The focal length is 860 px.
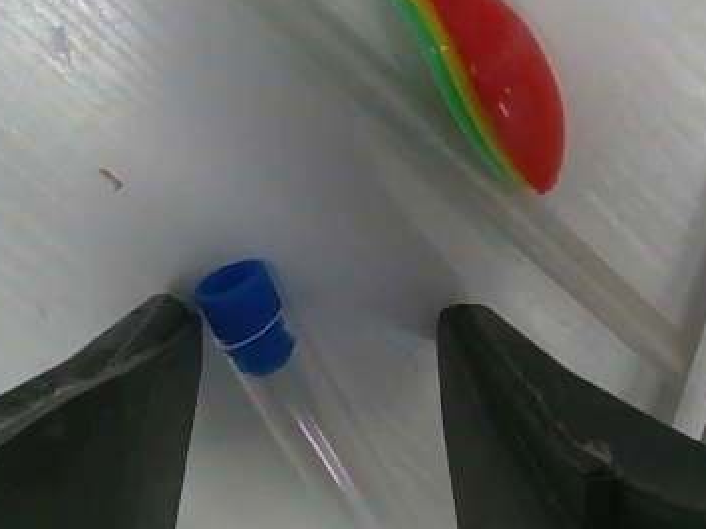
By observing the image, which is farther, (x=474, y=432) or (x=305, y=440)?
(x=305, y=440)

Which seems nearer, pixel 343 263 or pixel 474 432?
pixel 474 432

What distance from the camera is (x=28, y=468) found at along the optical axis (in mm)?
75

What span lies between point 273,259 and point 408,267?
0.02 metres

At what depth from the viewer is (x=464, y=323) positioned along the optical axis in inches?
5.06

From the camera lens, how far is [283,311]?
5.91 inches

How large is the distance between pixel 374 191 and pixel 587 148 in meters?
0.04

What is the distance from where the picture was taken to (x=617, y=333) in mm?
154

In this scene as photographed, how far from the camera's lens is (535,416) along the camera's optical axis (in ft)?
0.30

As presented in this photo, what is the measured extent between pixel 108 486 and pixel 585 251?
90 millimetres

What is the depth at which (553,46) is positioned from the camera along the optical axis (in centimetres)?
13.2

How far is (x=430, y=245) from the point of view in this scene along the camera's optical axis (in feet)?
0.48

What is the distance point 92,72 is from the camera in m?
0.13

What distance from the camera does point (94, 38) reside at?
0.422ft

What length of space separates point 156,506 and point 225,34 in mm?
69

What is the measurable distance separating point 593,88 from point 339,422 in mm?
75

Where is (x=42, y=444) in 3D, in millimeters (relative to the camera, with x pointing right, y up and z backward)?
(-29, -17, -81)

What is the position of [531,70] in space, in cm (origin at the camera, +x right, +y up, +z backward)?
(2.7, 3.0, -13.0)

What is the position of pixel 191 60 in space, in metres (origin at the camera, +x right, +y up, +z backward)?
(-0.025, 0.032, -0.131)

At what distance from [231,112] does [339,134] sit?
1.7 centimetres
